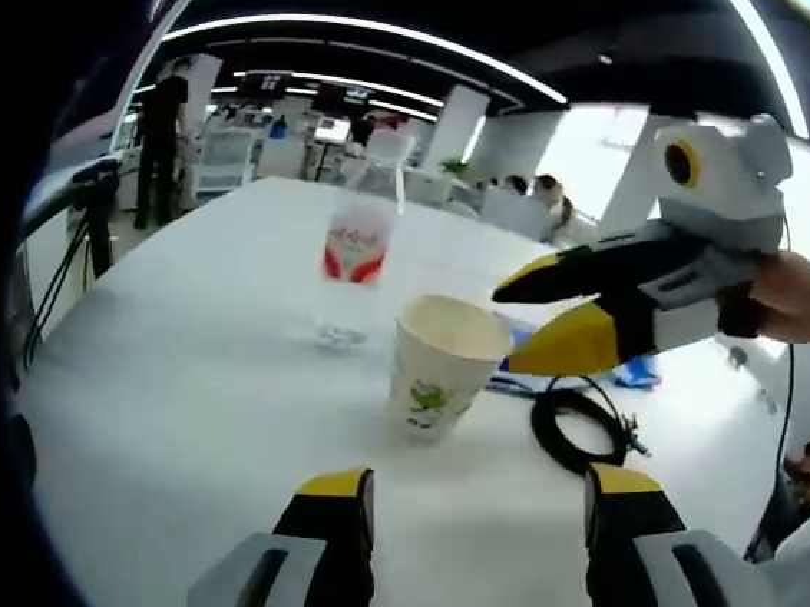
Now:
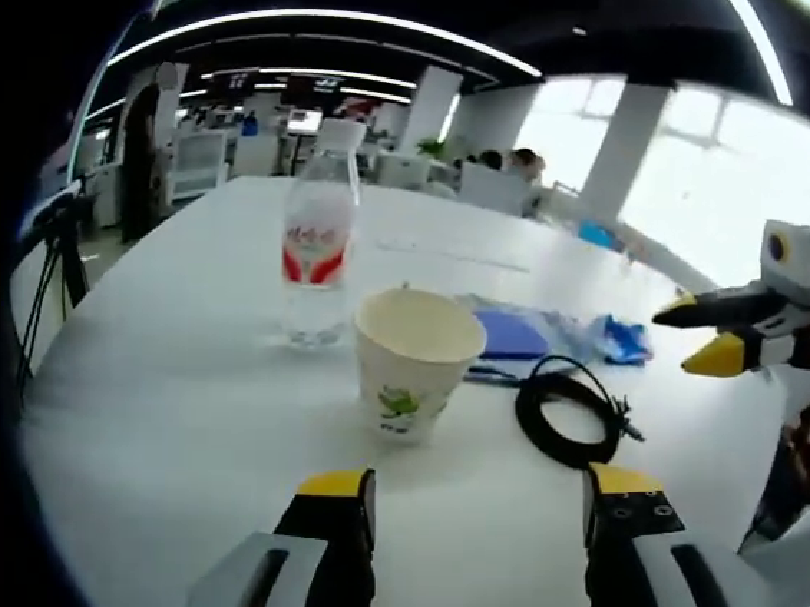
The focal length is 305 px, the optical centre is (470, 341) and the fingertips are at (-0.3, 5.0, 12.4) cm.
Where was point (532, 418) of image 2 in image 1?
[546, 427]
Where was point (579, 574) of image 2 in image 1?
[581, 574]
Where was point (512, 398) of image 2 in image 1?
[528, 408]
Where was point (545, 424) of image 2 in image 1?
[558, 434]
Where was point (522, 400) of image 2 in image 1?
[537, 410]
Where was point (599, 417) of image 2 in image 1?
[609, 432]
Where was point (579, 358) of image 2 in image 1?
[592, 377]
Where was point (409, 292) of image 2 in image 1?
[445, 297]
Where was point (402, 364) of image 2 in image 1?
[438, 358]
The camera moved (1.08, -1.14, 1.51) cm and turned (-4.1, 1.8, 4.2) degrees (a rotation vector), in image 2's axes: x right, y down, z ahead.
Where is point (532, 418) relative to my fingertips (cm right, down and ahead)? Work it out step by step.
Same point in image 1: (546, 427)
Lens distortion: too large to triangulate
Depth by eye ≈ 23.6 cm
Right of the camera ≈ 5.0 cm
Down from the camera ≈ 6.1 cm
Offset = (right, down, depth) - fingertips = (5.0, 6.1, 23.6) - (-0.3, 5.0, 12.4) = (5.3, 1.1, 11.2) cm
Between the fingers? no
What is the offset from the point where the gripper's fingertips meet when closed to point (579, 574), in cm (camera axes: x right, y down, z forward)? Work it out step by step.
Same point in image 1: (581, 574)
Lens distortion: too large to triangulate
Depth by eye ≈ 13.9 cm
Right of the camera ≈ 6.8 cm
Down from the camera ≈ 14.5 cm
Offset = (right, down, depth) - fingertips = (6.8, 14.5, 13.9) - (-0.3, 5.0, 12.4) = (7.1, 9.5, 1.5) cm
Between the fingers? no
